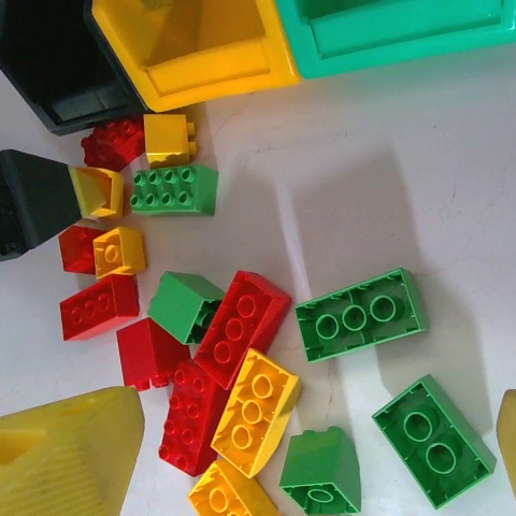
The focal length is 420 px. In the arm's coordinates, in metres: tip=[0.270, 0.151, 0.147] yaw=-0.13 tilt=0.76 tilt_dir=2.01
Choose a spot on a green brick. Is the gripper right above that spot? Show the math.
Green brick: at (444, 454)
Spot straight below the gripper: (441, 361)
Error right in the picture ≈ 0.002 m
Error up in the picture ≈ -0.040 m
Picture right, in the arm's axes = (cos(yaw), sin(yaw)) = (cos(-0.13), sin(-0.13)) = (0.992, -0.130)
Picture up, in the arm's axes = (-sin(yaw), cos(yaw)) = (0.130, 0.992)
Move = error right * picture right + error up * picture up = 0.002 * (0.992, -0.130) + (-0.040) * (0.130, 0.992) = (-0.003, -0.040) m
New position = tip + move = (0.270, 0.151) + (-0.003, -0.040) = (0.267, 0.111) m
Length of the move = sqrt((-0.003)^2 + (-0.040)^2) = 0.040 m
Lined up (within 0.02 m)? 0.040 >= 0.02, so no
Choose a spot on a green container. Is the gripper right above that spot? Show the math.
Green container: at (337, 37)
Spot straight below the gripper: (441, 361)
Error right in the picture ≈ -0.038 m
Error up in the picture ≈ 0.164 m
Picture right, in the arm's axes = (cos(yaw), sin(yaw)) = (cos(-0.13), sin(-0.13)) = (0.992, -0.130)
Picture up, in the arm's axes = (-sin(yaw), cos(yaw)) = (0.130, 0.992)
Move = error right * picture right + error up * picture up = -0.038 * (0.992, -0.130) + 0.164 * (0.130, 0.992) = (-0.016, 0.168) m
New position = tip + move = (0.270, 0.151) + (-0.016, 0.168) = (0.254, 0.319) m
Length of the move = sqrt((-0.016)^2 + 0.168^2) = 0.169 m
Lined up (within 0.02 m)? 0.169 >= 0.02, so no
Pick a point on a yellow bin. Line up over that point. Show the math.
Yellow bin: at (156, 40)
Spot straight below the gripper: (441, 361)
Error right in the picture ≈ -0.172 m
Error up in the picture ≈ 0.207 m
Picture right, in the arm's axes = (cos(yaw), sin(yaw)) = (cos(-0.13), sin(-0.13)) = (0.992, -0.130)
Picture up, in the arm's axes = (-sin(yaw), cos(yaw)) = (0.130, 0.992)
Move = error right * picture right + error up * picture up = -0.172 * (0.992, -0.130) + 0.207 * (0.130, 0.992) = (-0.144, 0.228) m
New position = tip + move = (0.270, 0.151) + (-0.144, 0.228) = (0.126, 0.379) m
Length of the move = sqrt((-0.144)^2 + 0.228^2) = 0.270 m
Lined up before moving (within 0.02 m)? 0.270 >= 0.02, so no
